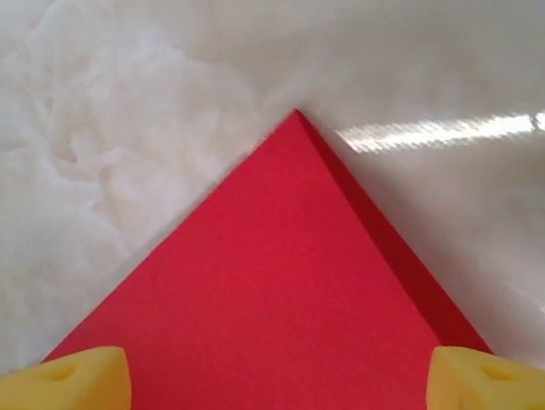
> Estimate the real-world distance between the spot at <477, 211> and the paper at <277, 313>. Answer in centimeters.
Around 6.0 cm, point to point.
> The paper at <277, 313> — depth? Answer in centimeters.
Approximately 14.7 cm.
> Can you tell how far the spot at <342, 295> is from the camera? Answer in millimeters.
Roughly 134 mm from the viewpoint.
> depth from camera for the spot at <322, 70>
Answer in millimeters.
Looks like 130 mm.
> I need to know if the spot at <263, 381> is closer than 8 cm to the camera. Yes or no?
No
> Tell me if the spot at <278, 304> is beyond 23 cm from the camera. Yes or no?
No
